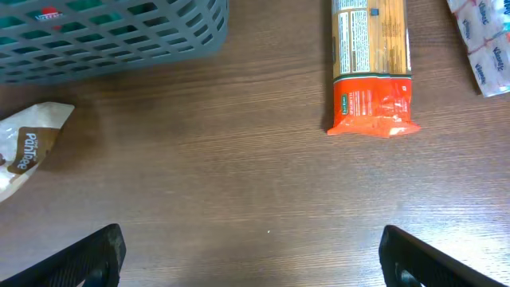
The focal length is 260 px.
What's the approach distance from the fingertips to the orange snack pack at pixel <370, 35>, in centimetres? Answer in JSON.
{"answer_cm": 25.2}
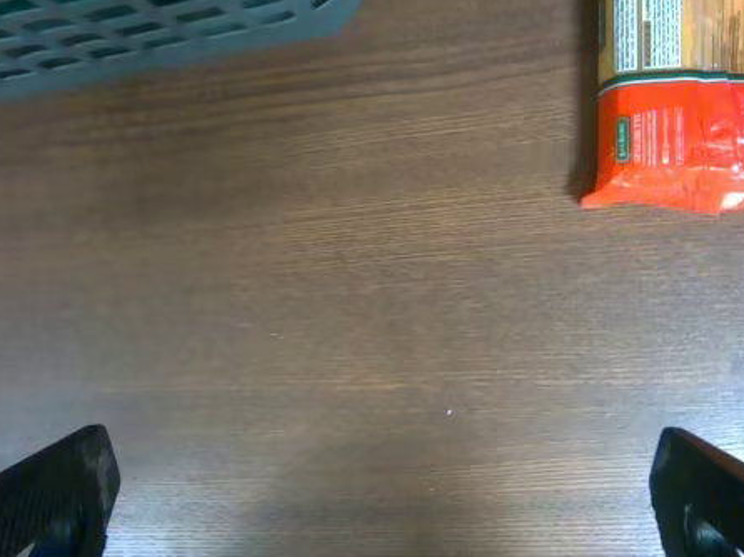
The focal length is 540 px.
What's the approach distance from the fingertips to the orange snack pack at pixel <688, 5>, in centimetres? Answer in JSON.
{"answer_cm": 23.6}
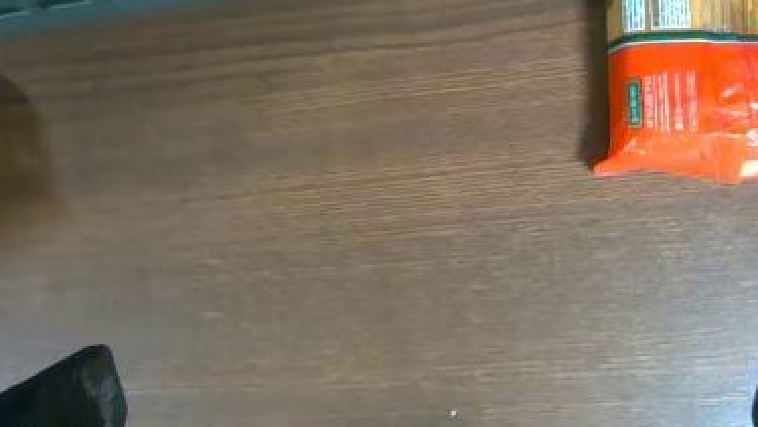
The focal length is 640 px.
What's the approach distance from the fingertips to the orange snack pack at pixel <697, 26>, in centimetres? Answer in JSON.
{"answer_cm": 23.3}
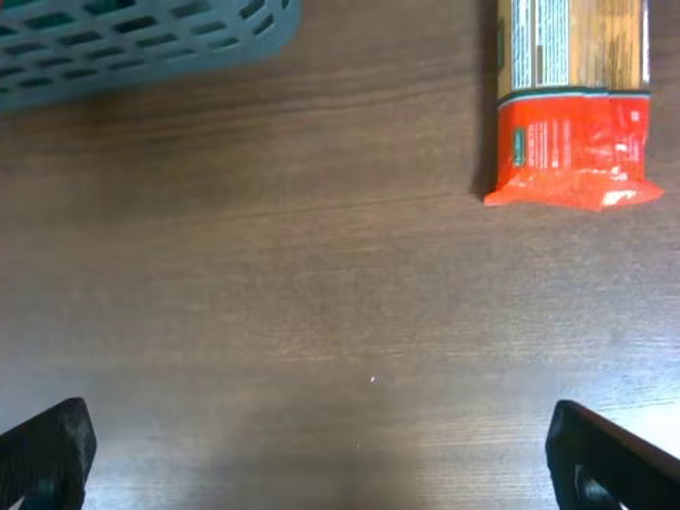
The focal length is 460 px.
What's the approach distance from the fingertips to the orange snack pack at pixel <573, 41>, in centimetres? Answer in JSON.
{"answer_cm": 23.4}
